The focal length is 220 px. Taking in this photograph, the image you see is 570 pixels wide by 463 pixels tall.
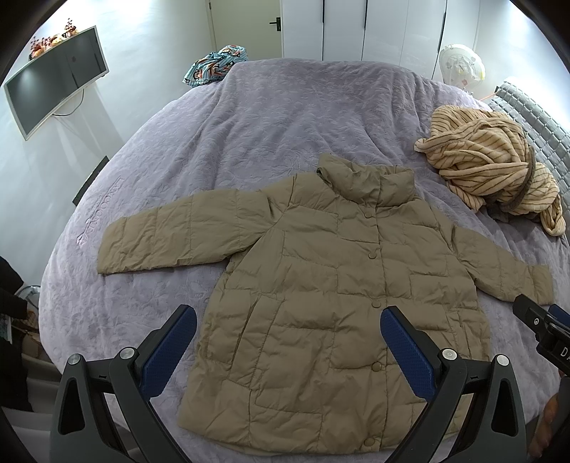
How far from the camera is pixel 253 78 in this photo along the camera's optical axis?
81.4cm

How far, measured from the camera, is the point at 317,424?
0.725ft

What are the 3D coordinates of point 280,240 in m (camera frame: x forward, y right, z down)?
(0.396, -0.012, -0.002)

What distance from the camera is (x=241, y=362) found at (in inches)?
10.99

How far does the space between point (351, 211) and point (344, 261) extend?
0.13 meters

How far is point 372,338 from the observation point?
0.941 feet

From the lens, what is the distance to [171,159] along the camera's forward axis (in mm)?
563

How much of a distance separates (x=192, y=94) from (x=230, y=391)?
1.21 meters

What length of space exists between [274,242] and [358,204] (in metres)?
0.21

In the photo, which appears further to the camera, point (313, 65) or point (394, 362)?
point (313, 65)

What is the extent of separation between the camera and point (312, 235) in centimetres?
41.0

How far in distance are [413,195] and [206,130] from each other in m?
0.64

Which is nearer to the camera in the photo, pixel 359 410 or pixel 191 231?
pixel 359 410

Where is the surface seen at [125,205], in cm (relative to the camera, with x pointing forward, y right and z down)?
(47.6, -44.0, -10.0)

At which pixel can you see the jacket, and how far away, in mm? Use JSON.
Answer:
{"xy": [320, 285], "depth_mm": 346}

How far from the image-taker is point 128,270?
378 millimetres

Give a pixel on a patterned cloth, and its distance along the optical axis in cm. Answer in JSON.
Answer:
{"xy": [213, 67], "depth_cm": 89.3}

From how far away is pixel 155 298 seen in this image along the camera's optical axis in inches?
13.99

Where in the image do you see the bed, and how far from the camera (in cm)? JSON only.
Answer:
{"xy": [249, 117], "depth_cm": 68.3}

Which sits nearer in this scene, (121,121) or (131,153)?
(131,153)
